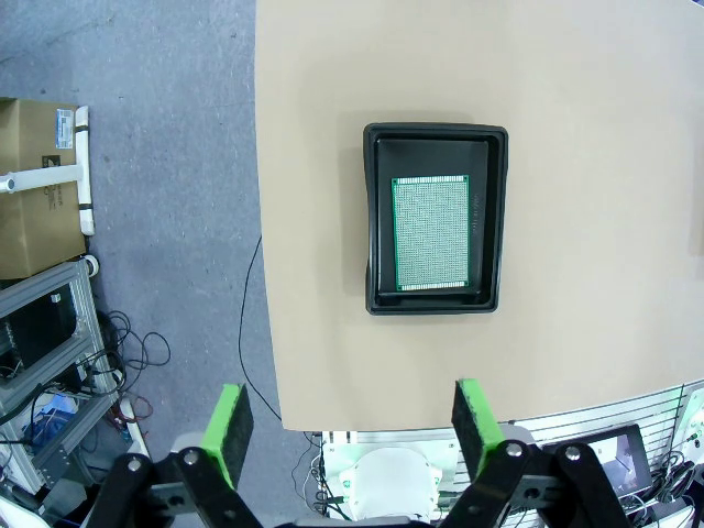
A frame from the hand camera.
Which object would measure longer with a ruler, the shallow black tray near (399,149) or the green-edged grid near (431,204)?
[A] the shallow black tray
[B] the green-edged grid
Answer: A
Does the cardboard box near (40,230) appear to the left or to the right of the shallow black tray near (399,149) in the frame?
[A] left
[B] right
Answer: A
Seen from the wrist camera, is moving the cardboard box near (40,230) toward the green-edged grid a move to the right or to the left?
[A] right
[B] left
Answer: A
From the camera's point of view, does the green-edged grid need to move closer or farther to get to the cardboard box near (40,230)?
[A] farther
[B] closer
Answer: A
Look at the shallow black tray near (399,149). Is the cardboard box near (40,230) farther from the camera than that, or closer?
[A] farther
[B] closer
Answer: A
